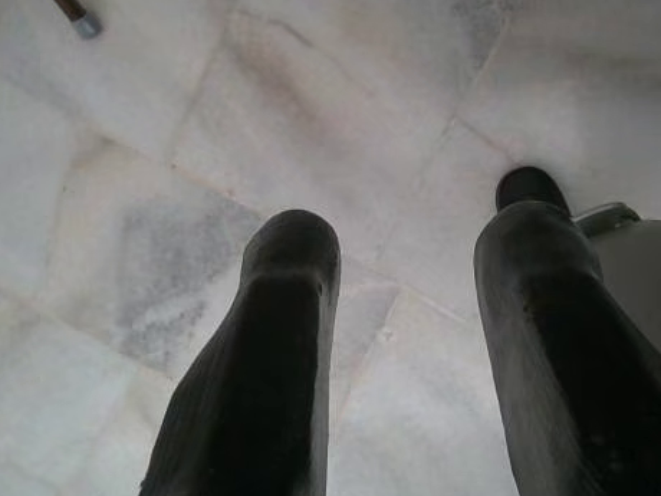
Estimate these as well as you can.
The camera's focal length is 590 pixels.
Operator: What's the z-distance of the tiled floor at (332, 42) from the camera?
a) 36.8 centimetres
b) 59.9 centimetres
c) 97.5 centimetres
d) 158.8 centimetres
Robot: b
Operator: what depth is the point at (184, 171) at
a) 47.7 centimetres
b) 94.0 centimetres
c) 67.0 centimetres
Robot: c
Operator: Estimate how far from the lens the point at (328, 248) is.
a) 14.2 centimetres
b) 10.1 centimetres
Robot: b
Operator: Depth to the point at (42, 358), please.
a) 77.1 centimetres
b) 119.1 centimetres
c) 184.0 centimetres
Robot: a
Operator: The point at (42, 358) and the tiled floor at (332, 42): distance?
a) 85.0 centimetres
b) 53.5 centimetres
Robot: b
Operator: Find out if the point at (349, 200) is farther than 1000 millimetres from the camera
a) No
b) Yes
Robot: a
